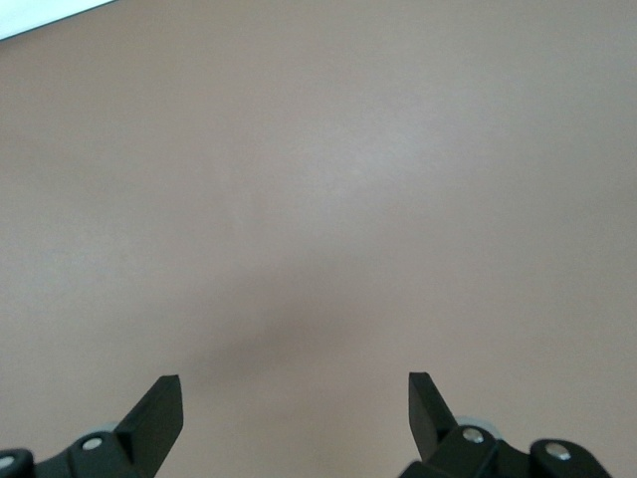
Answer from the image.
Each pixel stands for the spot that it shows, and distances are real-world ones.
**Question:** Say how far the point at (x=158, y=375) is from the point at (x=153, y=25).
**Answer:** Looks like 52.4 cm.

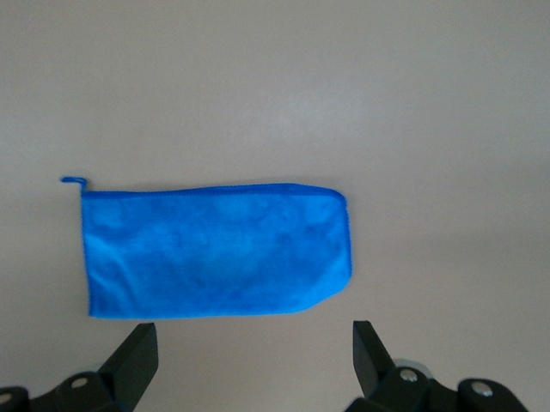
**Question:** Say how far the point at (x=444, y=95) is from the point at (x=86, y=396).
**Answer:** Looks like 39.6 cm.

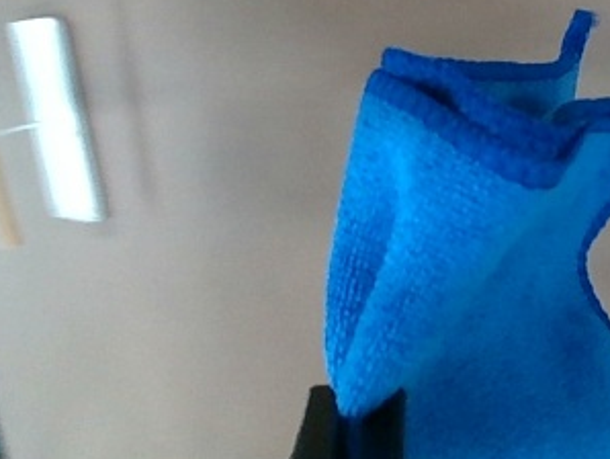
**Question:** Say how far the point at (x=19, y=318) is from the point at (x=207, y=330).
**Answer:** Looks like 41.8 cm.

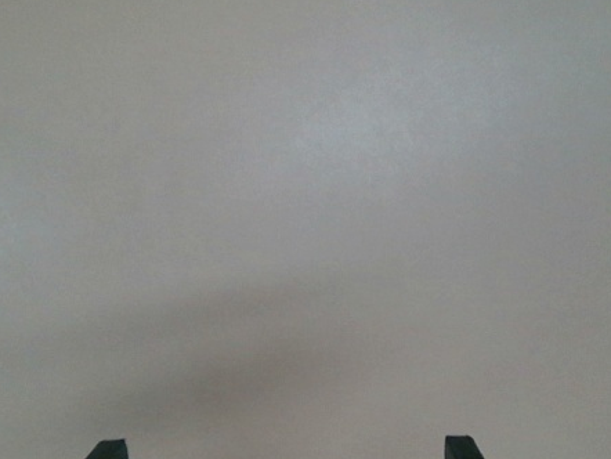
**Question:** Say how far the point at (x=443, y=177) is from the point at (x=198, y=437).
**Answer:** Looks like 44.4 cm.

